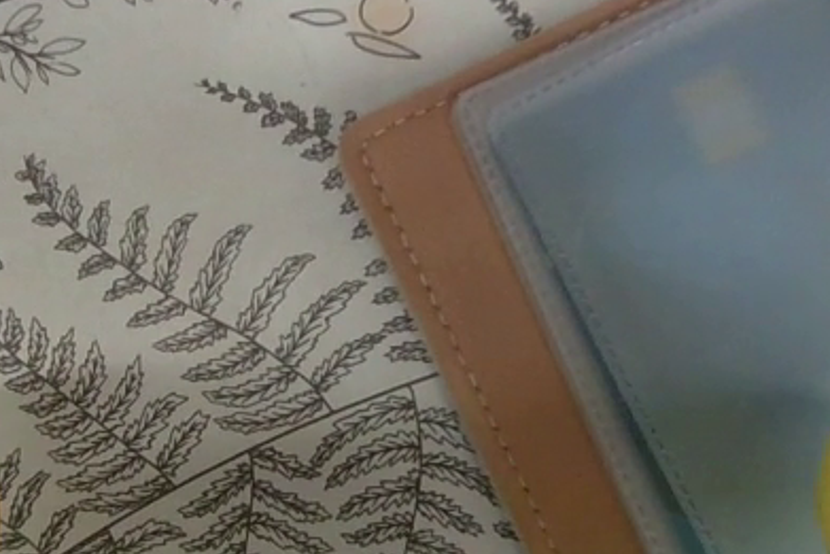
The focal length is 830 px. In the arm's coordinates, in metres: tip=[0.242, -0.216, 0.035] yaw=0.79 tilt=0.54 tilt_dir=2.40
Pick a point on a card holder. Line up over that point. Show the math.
Card holder: at (434, 277)
Spot straight below the gripper: (405, 433)
Error right in the picture ≈ 0.004 m
Error up in the picture ≈ 0.021 m
Picture right, in the arm's axes = (cos(yaw), sin(yaw)) = (cos(0.79), sin(0.79)) = (0.704, 0.710)
Picture up, in the arm's axes = (-sin(yaw), cos(yaw)) = (-0.710, 0.704)
Move = error right * picture right + error up * picture up = 0.004 * (0.704, 0.710) + 0.021 * (-0.710, 0.704) = (-0.012, 0.018) m
Target = tip + move = (0.242, -0.216) + (-0.012, 0.018) = (0.230, -0.198) m
Length of the move = sqrt((-0.012)^2 + 0.018^2) = 0.022 m
Lined up to begin with (within 0.02 m)? 0.022 >= 0.02, so no
